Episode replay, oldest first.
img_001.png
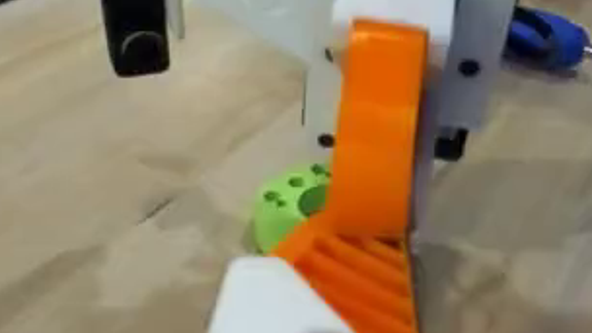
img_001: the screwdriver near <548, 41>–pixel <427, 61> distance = 43.9cm
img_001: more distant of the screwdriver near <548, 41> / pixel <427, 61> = the screwdriver near <548, 41>
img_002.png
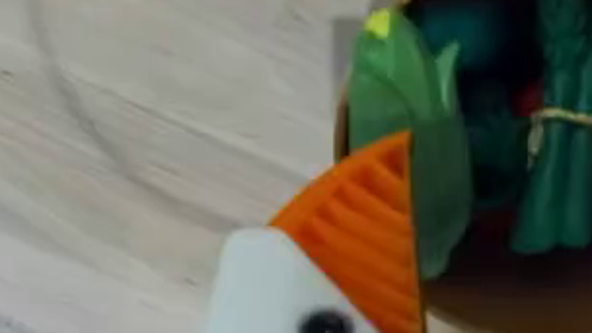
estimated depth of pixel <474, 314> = 25.2cm
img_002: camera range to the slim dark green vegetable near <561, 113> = 23.3cm
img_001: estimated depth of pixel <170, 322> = 37.6cm
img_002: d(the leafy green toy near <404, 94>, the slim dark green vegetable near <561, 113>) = 6.3cm
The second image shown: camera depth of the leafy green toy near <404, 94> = 21.0cm
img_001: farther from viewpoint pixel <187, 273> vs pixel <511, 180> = pixel <511, 180>
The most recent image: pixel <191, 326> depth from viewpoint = 36.5cm
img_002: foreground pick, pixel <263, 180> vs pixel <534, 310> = pixel <534, 310>
